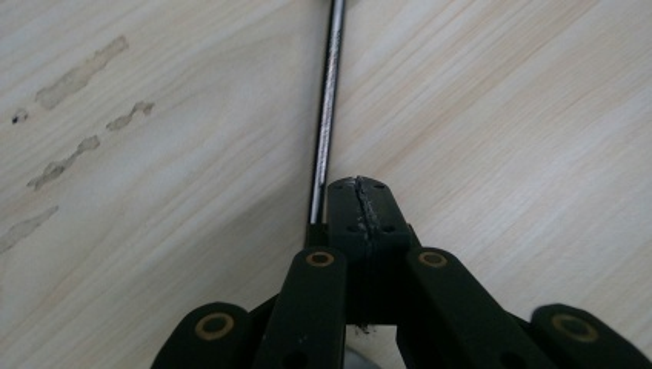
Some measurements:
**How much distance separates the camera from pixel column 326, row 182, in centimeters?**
The camera is 12.5 cm from pixel column 326, row 182.

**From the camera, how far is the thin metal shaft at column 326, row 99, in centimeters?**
The thin metal shaft at column 326, row 99 sits about 12.6 cm away.

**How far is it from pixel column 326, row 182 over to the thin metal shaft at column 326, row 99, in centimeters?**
Straight line: 3.1 cm.

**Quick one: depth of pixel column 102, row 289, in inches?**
Roughly 4.7 in from the viewpoint.

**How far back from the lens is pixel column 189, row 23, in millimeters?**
It's roughly 129 mm from the lens.

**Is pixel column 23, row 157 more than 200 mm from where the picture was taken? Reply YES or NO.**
NO

